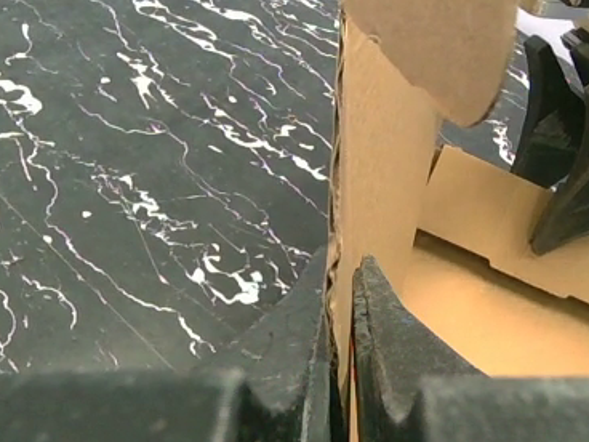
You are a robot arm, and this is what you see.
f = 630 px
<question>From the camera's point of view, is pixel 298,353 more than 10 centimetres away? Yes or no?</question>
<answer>No</answer>
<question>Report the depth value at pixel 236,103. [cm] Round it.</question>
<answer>48 centimetres</answer>
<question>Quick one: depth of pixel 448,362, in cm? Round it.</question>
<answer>8 centimetres</answer>
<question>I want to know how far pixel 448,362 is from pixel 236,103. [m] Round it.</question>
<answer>0.41 metres</answer>
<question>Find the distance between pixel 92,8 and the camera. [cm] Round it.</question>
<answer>51 centimetres</answer>
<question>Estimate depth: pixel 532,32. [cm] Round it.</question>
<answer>71 centimetres</answer>
